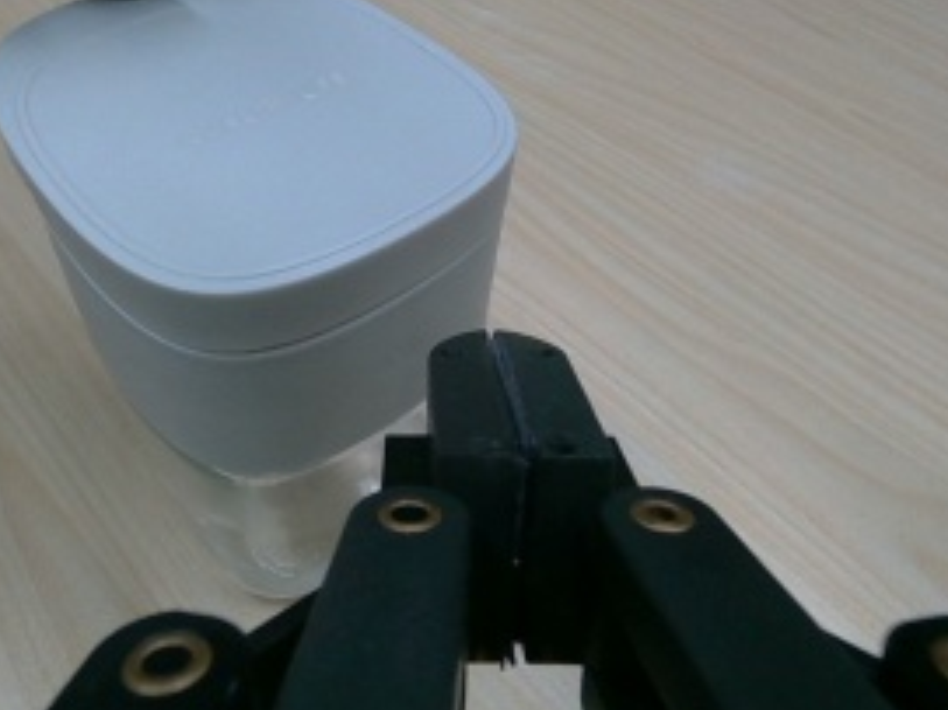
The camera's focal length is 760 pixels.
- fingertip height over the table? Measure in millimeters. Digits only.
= 99
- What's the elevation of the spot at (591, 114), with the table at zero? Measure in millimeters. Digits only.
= 0
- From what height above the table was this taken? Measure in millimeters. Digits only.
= 190
